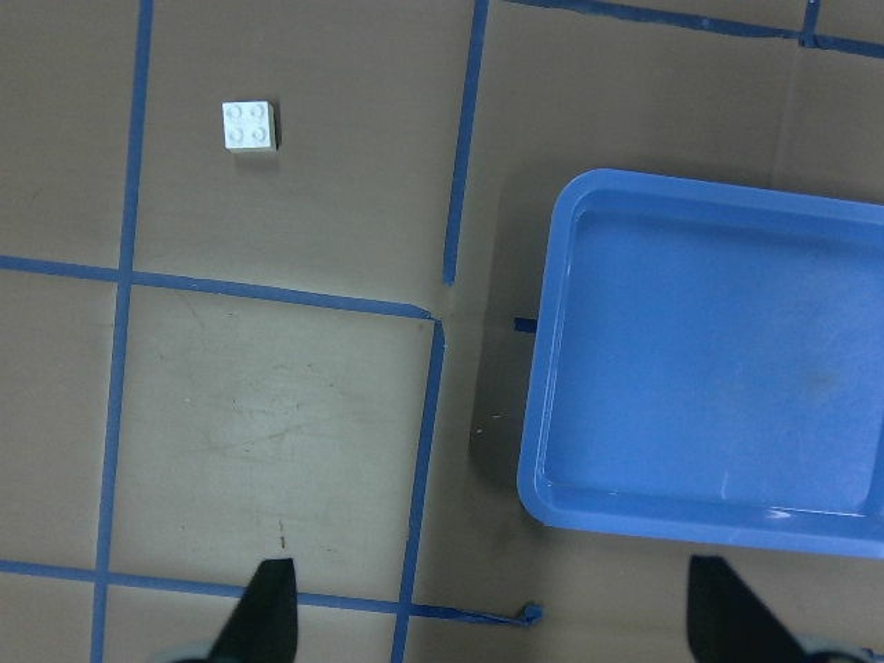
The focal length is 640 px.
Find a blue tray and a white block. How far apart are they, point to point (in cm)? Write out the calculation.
Blue tray: at (707, 392), depth ≈ 50.4 cm
White block: at (250, 127), depth ≈ 46.4 cm
Gap in the image plane ≈ 39.9 cm
Depth gap = 50.4 − 46.4 = 4.0 cm
Total distance = √(gap in the image plane² + depth gap²) = √(39.9² + 4.0²) = 40.1 cm
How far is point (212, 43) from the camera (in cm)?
46.7
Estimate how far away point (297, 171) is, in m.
0.479
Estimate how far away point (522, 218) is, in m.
0.487
